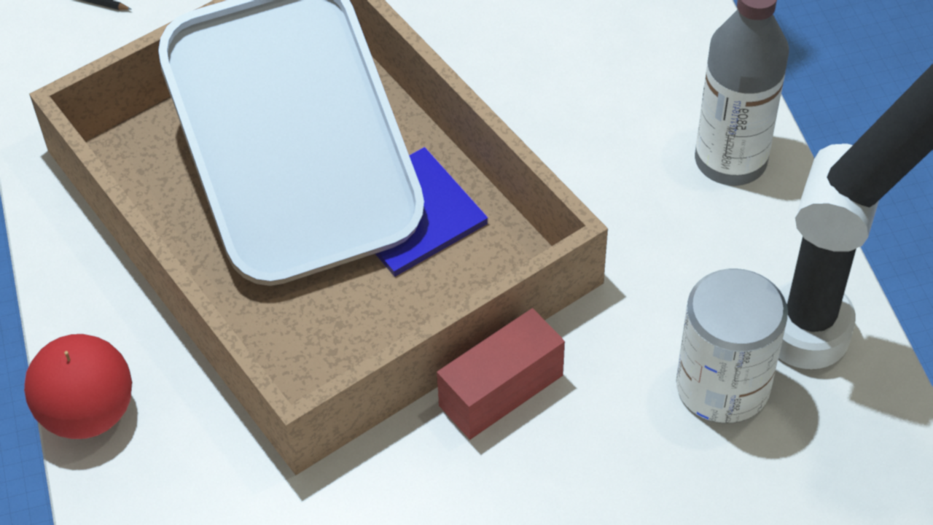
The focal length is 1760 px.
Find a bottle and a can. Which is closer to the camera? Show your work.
Bottle: at (741, 95), depth ≈ 140.7 cm
Can: at (730, 345), depth ≈ 127.6 cm
Depths: 127.6 < 140.7
Closer: can
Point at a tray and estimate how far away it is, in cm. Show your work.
Position in the image: (290, 135)
Edge pixels: (195, 163), (385, 96)
Span in the image = √((385 - 195)² + (163 - 96)²) = 201 px
Physical span ≈ 16.7 cm
Depth = focal length · physical span / span in the image = 1760 · 16.7 / 201 = 146.2 cm
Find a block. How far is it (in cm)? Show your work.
Position in the image: (501, 373)
Edge pixels: (445, 411), (557, 334)
Span in the image = √((557 - 445)² + (411 - 334)²) = 136 px
Physical span ≈ 10.6 cm
Depth = focal length · physical span / span in the image = 1760 · 10.6 / 136 = 137.2 cm
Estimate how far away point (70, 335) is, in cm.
134.3
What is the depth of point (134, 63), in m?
1.510
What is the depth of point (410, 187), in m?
1.461
